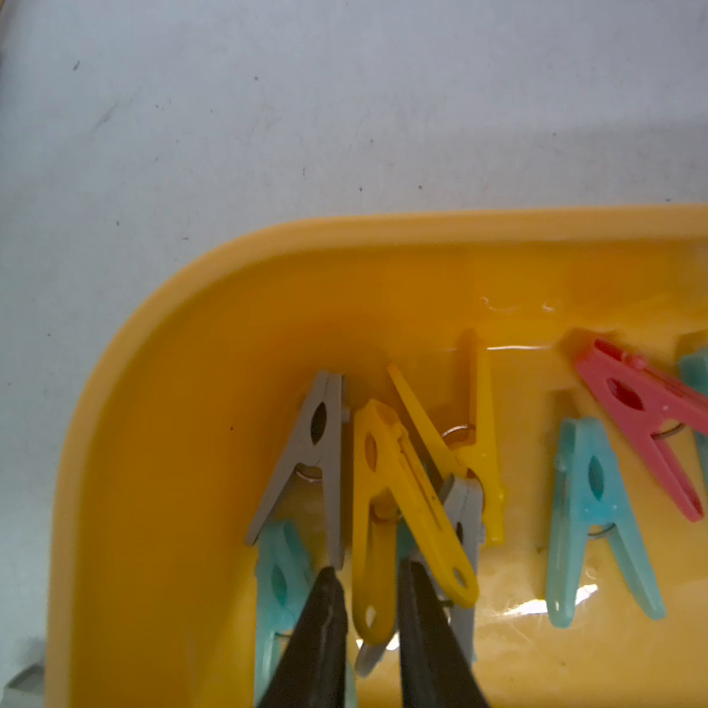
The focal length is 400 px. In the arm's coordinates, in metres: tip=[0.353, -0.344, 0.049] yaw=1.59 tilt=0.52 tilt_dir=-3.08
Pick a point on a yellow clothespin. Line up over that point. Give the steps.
Yellow clothespin: at (380, 491)
Going straight down, the gripper lands at: (357, 579)
Offset right in the image ≈ 0.005 m
Offset up in the image ≈ 0.017 m
Image right, in the arm's axes = (cos(yaw), sin(yaw)) = (cos(1.59), sin(1.59)) = (-0.019, 1.000)
Image up, in the arm's axes = (-sin(yaw), cos(yaw)) = (-1.000, -0.019)
Move = offset right * image right + offset up * image up = 0.005 * (-0.019, 1.000) + 0.017 * (-1.000, -0.019) = (-0.017, 0.005) m
Target = tip + move = (0.353, -0.344) + (-0.017, 0.005) = (0.336, -0.339) m
Length of the move = sqrt((-0.017)^2 + 0.005^2) = 0.018 m
Lined up already (within 0.02 m)? 0.018 < 0.02, so yes
